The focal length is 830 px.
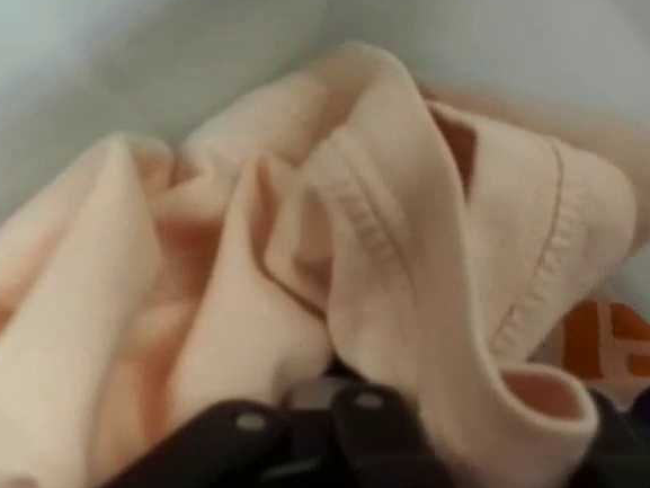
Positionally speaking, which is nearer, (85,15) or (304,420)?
(85,15)

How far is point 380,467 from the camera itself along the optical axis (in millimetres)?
103

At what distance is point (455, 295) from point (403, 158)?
25 millimetres

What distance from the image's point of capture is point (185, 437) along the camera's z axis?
4.53 inches

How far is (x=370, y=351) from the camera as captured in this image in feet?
0.446

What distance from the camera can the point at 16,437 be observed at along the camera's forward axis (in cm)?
12.1

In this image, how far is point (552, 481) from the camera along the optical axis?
111 millimetres

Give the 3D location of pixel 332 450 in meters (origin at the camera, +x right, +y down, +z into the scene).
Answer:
(0.001, 0.029, 0.117)

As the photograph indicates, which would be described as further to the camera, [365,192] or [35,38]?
[365,192]

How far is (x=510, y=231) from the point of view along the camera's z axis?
13.7cm

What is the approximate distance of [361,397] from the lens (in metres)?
0.129

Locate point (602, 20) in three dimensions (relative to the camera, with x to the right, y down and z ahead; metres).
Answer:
(0.049, -0.039, 0.149)

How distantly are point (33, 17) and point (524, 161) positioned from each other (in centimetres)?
7.9

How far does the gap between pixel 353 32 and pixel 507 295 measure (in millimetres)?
59

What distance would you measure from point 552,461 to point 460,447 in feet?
0.043

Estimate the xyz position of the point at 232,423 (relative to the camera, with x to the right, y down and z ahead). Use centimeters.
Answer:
(-1.3, 2.6, 11.8)

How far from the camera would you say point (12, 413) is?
0.122 m

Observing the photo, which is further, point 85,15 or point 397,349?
point 397,349

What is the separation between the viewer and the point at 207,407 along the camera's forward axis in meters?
0.133

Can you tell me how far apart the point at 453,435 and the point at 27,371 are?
0.213 ft

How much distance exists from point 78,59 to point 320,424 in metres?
0.065
